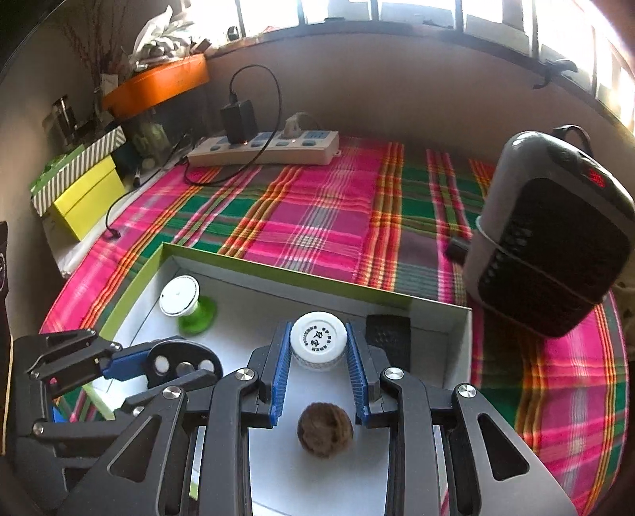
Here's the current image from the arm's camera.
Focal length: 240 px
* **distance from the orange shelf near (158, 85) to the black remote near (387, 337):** 52 cm
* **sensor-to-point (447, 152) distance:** 35 cm
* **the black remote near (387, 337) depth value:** 13 cm
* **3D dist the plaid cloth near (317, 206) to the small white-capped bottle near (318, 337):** 17 cm
